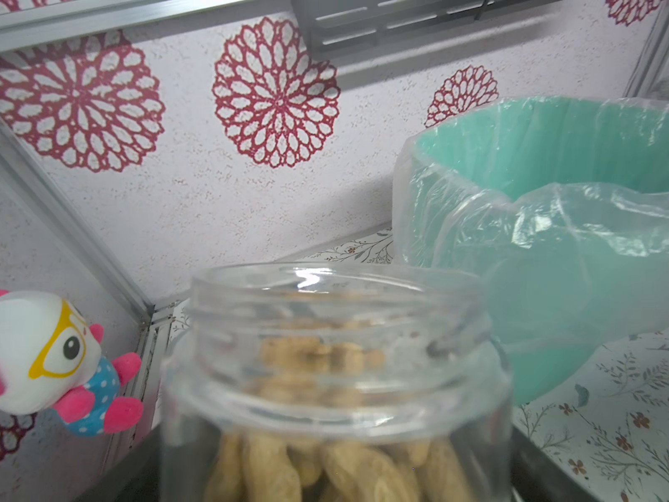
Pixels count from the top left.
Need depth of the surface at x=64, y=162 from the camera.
Roughly 41.5 centimeters

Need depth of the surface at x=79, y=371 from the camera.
Roughly 31.9 centimeters

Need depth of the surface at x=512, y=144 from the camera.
Roughly 32.9 centimeters

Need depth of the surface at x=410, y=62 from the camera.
Roughly 48.0 centimeters

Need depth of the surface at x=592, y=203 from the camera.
Roughly 14.6 centimeters

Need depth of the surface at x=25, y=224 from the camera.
Roughly 40.0 centimeters

